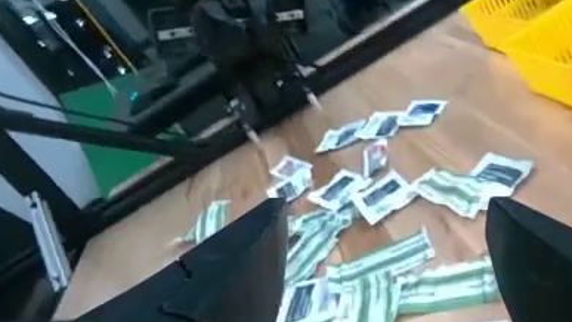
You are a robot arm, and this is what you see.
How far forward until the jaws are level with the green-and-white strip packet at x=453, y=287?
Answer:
Roughly 16.6 cm ahead of the tips.
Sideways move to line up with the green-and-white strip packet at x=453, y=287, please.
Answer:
Maybe 5.7 cm right.
